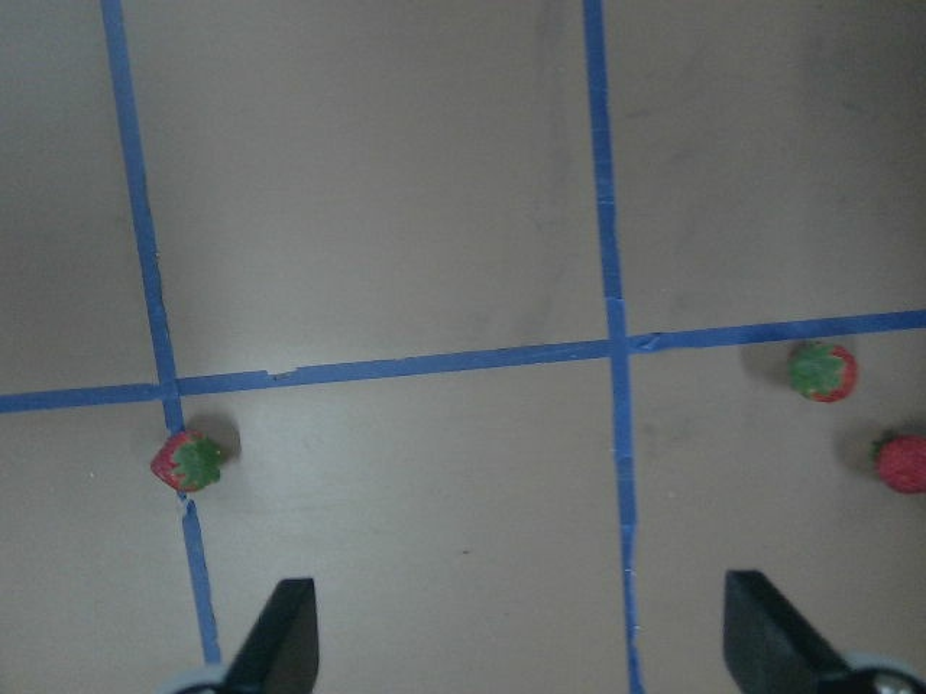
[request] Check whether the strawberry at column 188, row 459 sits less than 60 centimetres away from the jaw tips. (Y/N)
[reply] Y
